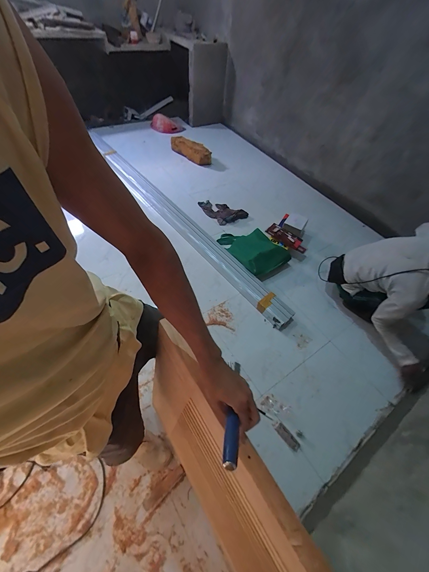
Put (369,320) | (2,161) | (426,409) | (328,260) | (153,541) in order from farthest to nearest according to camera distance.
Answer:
(328,260) > (369,320) > (426,409) > (153,541) > (2,161)

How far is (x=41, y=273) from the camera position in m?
0.233

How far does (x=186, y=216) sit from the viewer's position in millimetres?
1948

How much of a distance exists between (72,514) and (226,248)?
64.44 inches

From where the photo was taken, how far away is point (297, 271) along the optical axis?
1.715 m

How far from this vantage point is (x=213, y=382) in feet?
1.407

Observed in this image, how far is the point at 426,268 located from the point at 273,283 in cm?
83.5

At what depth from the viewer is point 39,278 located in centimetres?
23.1

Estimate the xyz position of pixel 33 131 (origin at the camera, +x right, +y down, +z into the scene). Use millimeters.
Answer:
(-144, -122, 183)

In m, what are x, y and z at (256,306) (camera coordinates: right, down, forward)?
(0.277, 0.136, 1.503)

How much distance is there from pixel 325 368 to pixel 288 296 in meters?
0.515

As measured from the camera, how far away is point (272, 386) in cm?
126.5

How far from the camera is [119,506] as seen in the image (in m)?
0.934

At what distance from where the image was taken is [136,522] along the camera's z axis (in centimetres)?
90.9

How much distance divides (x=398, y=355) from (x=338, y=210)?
1.399m

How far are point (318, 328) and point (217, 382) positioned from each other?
4.077 ft

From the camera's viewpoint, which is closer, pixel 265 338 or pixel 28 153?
pixel 28 153

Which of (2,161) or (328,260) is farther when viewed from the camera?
(328,260)

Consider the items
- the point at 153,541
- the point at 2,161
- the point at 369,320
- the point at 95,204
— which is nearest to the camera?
the point at 2,161

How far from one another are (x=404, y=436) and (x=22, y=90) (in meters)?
1.504

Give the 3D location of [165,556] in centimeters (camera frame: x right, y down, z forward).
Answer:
(-18.4, 101.2, 86.5)

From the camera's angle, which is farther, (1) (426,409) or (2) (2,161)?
(1) (426,409)

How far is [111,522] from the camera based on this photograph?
905 mm
